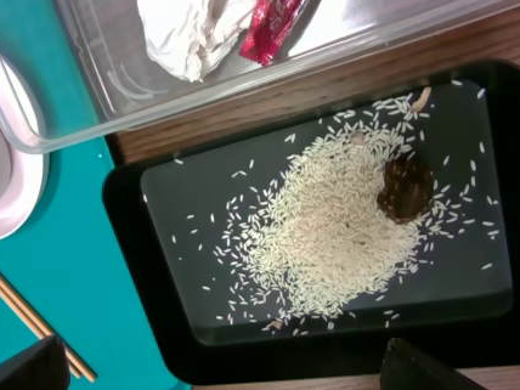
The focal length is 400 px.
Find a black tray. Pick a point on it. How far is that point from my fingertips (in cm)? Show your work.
Where the fingertips would meet: at (221, 359), depth ≈ 9.5 cm
Black tray: at (481, 317), depth ≈ 28.0 cm
Ahead = object depth - fingertip depth = 28.0 - 9.5 = 18.5 cm
Right of the fingertips ≈ 18.6 cm
Down from the fingertips ≈ 3.9 cm
Distance = √(ahead² + right² + down²) = √(18.5² + 18.6² + 3.9²) = 26.5 cm
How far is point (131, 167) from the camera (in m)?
0.295
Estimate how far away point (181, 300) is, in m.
0.345
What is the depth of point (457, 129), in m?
0.248
